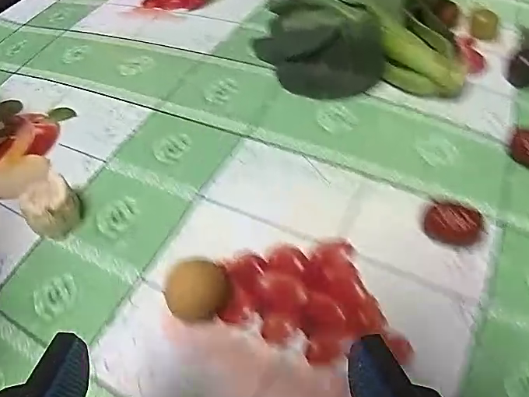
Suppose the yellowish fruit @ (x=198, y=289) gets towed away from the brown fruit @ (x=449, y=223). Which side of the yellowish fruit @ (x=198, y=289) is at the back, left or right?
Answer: right
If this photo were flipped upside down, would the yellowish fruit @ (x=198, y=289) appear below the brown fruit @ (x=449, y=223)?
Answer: no
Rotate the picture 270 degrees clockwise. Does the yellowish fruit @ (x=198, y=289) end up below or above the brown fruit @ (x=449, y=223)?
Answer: below
